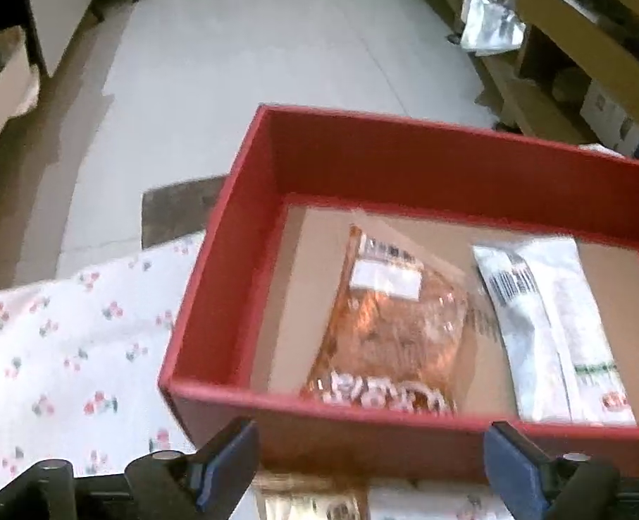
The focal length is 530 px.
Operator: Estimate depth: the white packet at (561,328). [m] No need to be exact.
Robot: 0.25
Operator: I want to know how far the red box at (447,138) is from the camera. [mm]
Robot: 294
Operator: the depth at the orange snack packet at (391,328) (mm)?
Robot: 245
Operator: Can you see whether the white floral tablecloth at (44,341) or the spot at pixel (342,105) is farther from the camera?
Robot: spot at pixel (342,105)
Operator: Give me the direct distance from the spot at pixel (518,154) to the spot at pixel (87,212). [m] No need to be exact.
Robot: 0.66
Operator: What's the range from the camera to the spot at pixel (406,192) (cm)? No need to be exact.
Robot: 33
